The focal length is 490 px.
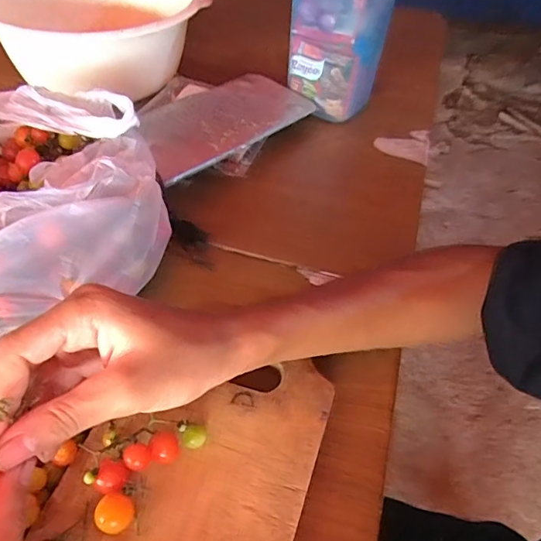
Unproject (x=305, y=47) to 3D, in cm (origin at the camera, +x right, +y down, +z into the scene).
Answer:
(3.7, -23.9, 53.3)

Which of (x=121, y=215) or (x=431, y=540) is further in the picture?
(x=431, y=540)

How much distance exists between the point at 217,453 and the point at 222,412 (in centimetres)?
2.6

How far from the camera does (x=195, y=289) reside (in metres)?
0.40

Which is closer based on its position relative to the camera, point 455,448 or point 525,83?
point 455,448

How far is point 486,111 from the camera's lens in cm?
217.5

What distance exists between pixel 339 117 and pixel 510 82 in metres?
2.03

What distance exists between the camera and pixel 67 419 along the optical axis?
216 mm

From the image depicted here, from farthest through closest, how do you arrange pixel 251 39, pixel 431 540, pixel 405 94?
pixel 251 39
pixel 405 94
pixel 431 540

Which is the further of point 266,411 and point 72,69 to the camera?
point 72,69

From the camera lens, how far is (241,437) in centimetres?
30.0

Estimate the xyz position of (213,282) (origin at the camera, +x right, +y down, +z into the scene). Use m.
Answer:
(-0.048, 0.010, 0.403)

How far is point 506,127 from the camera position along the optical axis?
2.10 meters

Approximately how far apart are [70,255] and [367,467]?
24.0cm

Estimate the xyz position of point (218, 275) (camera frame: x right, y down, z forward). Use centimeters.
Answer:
(-4.4, 0.5, 40.8)

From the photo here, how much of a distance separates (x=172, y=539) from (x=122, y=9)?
24.95 inches

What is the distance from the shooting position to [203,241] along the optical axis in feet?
1.39

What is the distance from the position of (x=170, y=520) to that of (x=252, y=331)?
0.12m

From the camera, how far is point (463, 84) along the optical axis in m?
2.26

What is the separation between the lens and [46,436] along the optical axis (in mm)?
214

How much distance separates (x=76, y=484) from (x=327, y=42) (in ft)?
1.53

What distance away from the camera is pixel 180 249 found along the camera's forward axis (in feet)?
1.37

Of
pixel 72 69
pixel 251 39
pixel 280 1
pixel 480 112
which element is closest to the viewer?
pixel 72 69
